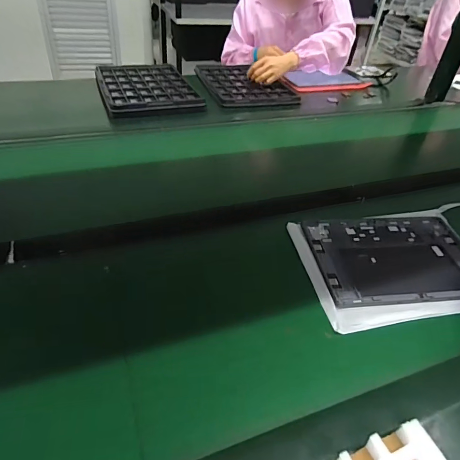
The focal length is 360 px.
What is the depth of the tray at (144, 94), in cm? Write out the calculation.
Edges: (102, 102), (204, 99)
True size: about 27.1 cm
Apparent size = sqrt((204 - 102)^2 + (102 - 99)^2) = 102 px
Distance = focal length * true size / apparent size = 360 * 27.1 / 102 = 95.6 cm
